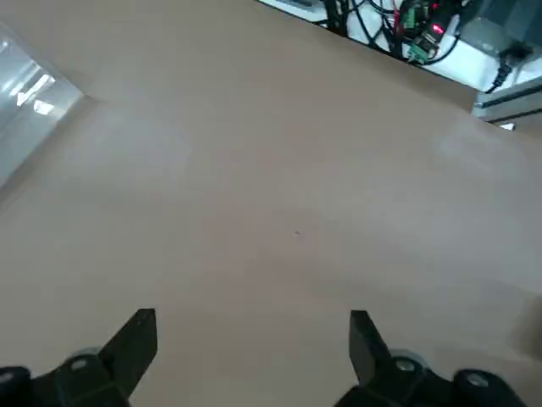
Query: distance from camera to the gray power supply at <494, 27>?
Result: 18.2 in
